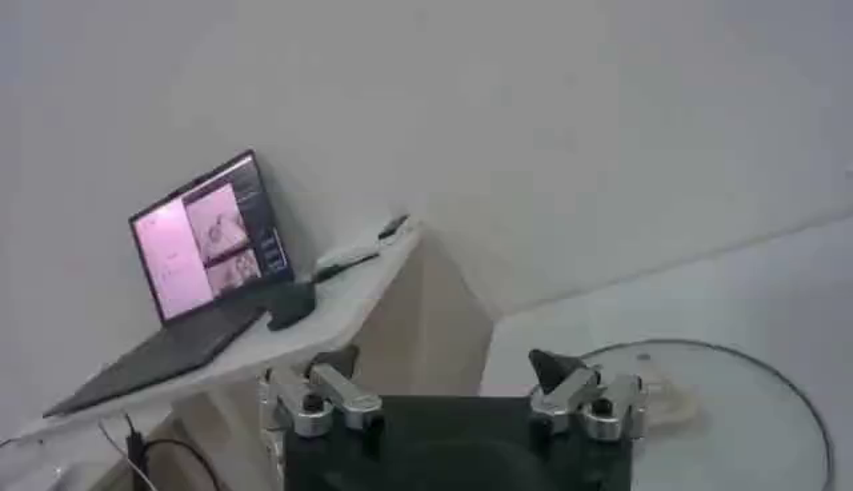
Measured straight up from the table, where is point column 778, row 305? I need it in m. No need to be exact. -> about 0.00 metres
